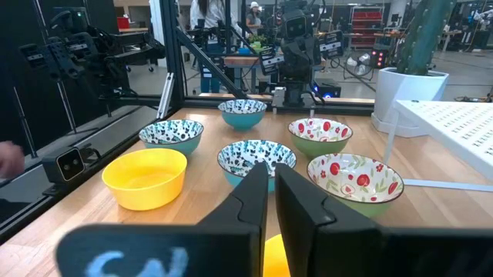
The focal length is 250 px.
left or right: which way does the mini bowl at [357, 179] go to reach the perforated white rack at [456, 122]?
Options: right | left
Answer:
right
is the yellow bowl at [142, 176] closer to the camera than the perforated white rack at [456, 122] or farther? one word please
Options: closer | farther
Answer:
farther
Would a person carrying the yellow bowl at [142, 176] over to the perforated white rack at [456, 122] have to move it toward the right or the left side of the photo?
Options: left | right
Answer:
right
In image coordinates, must the yellow bowl at [142, 176] move up or down to reach the perforated white rack at [456, 122]?
Options: down | up
Answer:
up
In the displayed image, does the perforated white rack at [456, 122] lie down or up relative to the mini bowl at [357, 179]?
Options: down | up
Answer:
up
